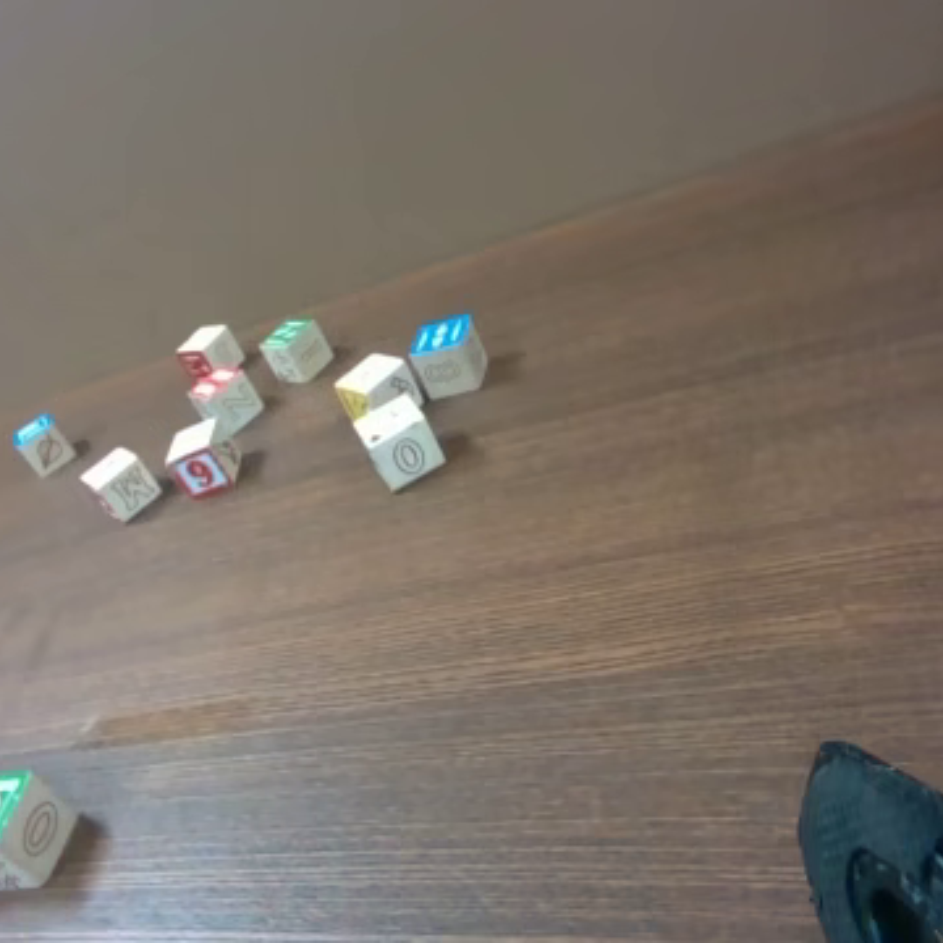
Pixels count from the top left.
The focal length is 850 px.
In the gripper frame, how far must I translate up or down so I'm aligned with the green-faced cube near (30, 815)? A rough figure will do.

0.17 meters down.

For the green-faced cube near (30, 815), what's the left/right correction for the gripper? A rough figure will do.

0.13 meters left.

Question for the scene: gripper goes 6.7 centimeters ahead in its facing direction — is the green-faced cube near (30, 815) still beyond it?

Yep.

